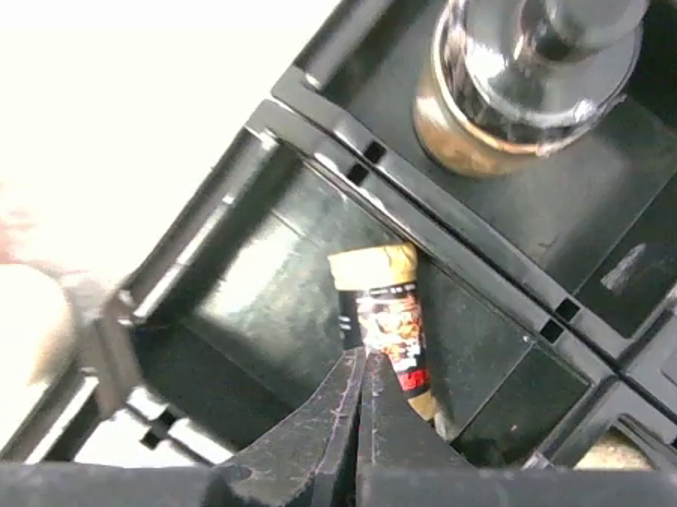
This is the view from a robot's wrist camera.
> Where along the depth axis is the point at (481, 39), counting from the camera? I need it in inches. Return JSON.
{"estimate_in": 6.7}
> The point at (614, 162) — depth? I need it in inches. Return JSON.
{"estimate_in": 10.8}
> Check whether the distance from the camera to the point at (93, 77) is below 20 inches. Return JSON.
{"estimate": true}
> In three-dimensional space, how far apart are the point at (481, 39) and the point at (135, 33)? I need it in inches. Return JSON.
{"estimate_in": 7.3}
> How far into the scene is the point at (221, 392), counting from the camera? I need it in inches. Return JSON.
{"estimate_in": 10.1}
> I want to know how far the point at (111, 42) is from the camera. I need it in inches. Return JSON.
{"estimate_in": 11.4}
> Distance between the point at (614, 162) and the point at (93, 77) please
I need it in inches. Return JSON.
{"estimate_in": 9.9}
